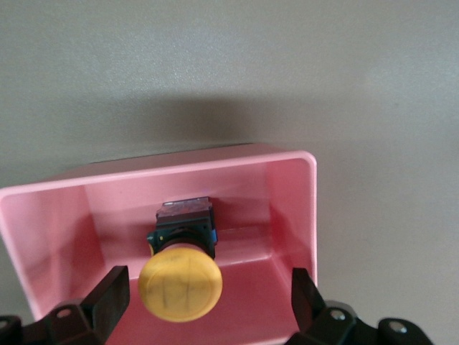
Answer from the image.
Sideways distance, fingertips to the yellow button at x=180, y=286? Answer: 0.012 m to the left
